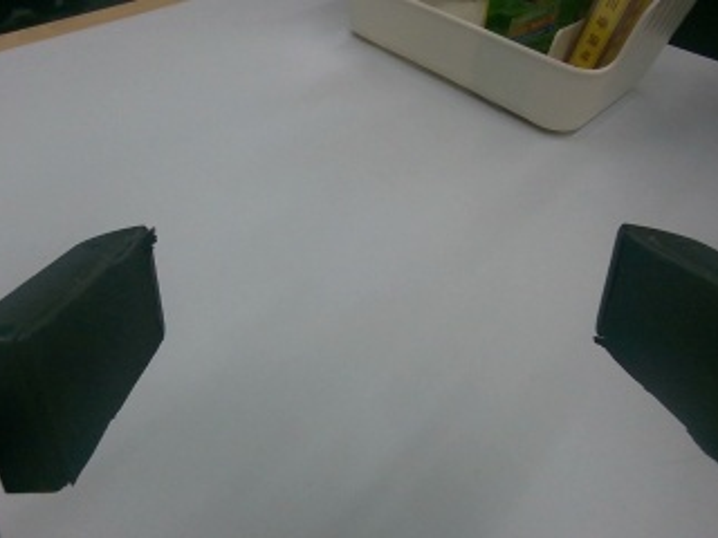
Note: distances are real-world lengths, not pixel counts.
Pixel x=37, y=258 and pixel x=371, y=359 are 0.167m apart.
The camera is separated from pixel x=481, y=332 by 0.224m.
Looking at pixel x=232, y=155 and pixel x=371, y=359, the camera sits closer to pixel x=371, y=359.
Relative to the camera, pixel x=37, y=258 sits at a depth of 0.229m.
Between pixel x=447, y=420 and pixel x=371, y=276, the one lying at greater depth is pixel x=371, y=276.
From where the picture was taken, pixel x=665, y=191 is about 0.308m away.
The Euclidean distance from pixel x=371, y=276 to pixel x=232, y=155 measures 0.123m.
